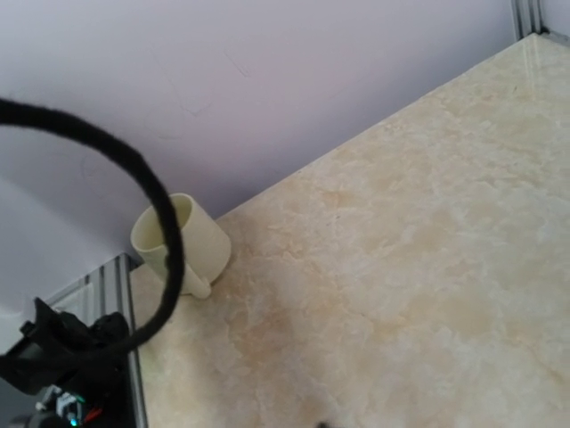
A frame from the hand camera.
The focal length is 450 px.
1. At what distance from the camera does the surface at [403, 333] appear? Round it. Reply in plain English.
Measured from the camera, the surface at [403, 333] is 40 cm away.
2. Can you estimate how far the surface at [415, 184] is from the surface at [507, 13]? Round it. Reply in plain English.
The actual distance between the surface at [507, 13] and the surface at [415, 184] is close to 37 cm.
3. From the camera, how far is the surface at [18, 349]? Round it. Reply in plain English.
The surface at [18, 349] is at a depth of 38 cm.
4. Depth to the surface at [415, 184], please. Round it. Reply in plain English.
Along the camera's viewing axis, the surface at [415, 184] is 52 cm out.
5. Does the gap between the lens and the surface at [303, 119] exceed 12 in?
Yes
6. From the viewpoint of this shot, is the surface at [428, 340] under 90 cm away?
Yes
